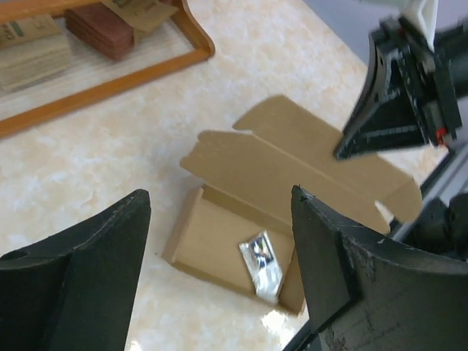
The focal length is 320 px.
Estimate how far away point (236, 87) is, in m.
0.583
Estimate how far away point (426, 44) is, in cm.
22.5
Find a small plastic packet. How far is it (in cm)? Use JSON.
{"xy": [264, 268], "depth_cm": 43.3}
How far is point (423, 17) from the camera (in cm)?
21.7
